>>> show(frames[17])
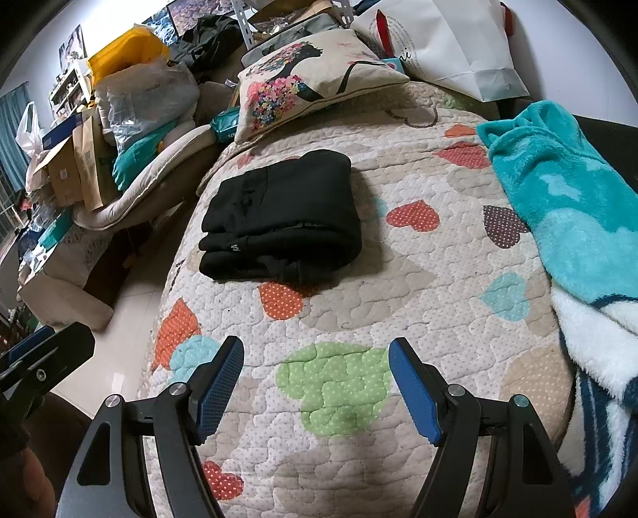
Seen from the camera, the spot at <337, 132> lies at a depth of 0.44 m.
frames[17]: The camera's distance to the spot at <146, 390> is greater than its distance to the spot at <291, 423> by 0.05 m.
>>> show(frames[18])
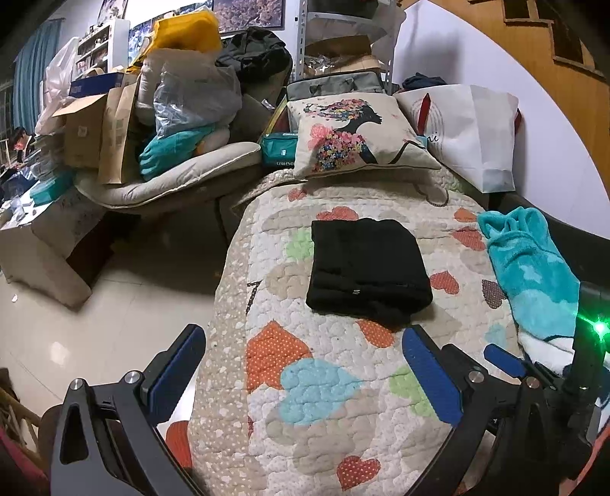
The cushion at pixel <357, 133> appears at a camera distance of 0.51 m.
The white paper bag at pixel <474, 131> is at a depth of 0.47 m.
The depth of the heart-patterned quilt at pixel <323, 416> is 0.21 m.
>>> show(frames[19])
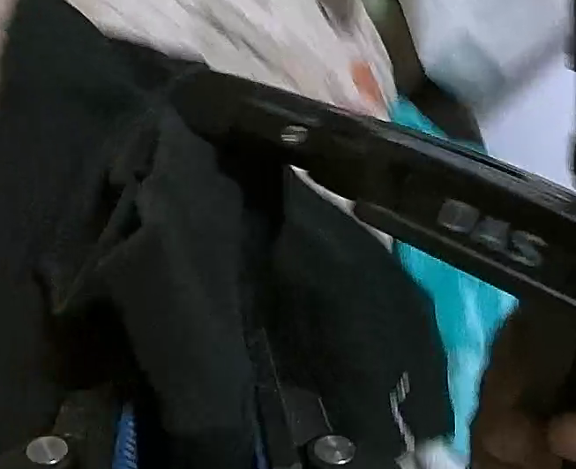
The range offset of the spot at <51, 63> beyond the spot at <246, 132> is 0.03 m.
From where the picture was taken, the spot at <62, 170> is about 0.16 m away.
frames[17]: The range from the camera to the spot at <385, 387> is 0.16 m.
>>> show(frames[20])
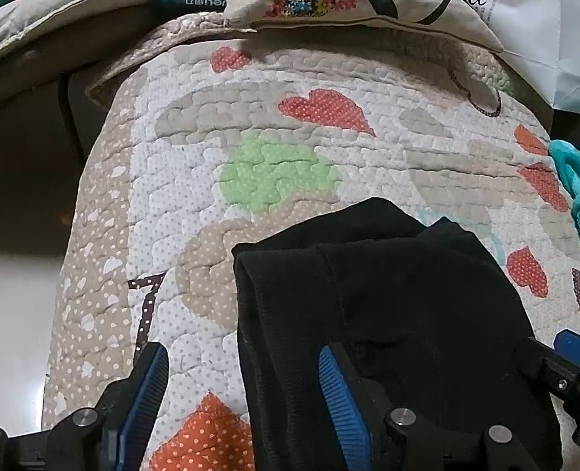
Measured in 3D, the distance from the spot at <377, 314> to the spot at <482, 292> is 0.07 m.
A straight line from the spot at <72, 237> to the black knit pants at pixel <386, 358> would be 0.26 m long.
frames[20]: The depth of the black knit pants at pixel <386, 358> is 0.13 m.
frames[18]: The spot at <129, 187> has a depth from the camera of 0.54 m.
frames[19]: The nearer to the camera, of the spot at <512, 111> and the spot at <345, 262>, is the spot at <345, 262>.
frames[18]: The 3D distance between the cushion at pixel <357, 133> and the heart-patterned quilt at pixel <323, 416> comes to 0.57 m.
